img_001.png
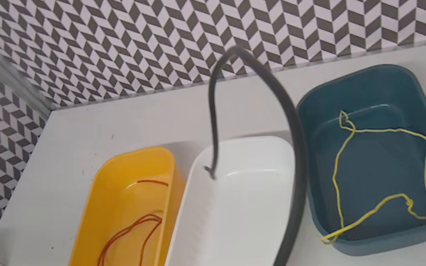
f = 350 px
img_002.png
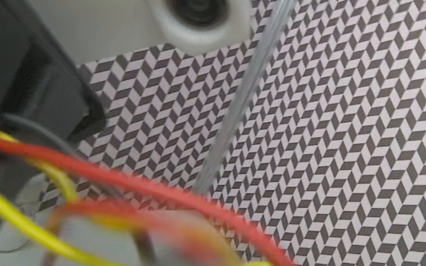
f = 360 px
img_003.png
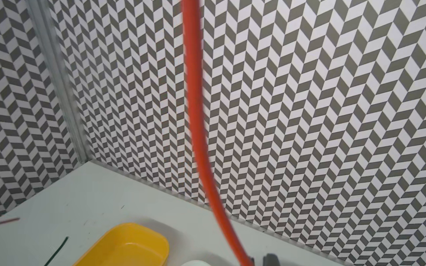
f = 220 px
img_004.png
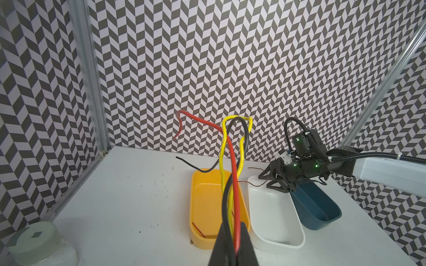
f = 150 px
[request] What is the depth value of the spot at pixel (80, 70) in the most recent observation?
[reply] 47.7 centimeters.
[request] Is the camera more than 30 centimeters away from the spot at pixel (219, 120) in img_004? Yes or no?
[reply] Yes.
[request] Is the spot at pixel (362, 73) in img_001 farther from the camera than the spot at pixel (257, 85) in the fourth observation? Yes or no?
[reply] No.
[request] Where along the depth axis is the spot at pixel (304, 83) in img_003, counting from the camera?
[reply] 43.9 centimeters.
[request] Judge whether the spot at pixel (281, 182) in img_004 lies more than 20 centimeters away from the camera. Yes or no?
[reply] Yes.
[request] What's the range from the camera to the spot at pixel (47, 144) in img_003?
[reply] 79.1 centimeters.
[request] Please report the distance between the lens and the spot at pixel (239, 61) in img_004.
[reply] 58.6 centimeters.
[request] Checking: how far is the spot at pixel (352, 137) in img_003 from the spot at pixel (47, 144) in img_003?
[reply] 88.5 centimeters.
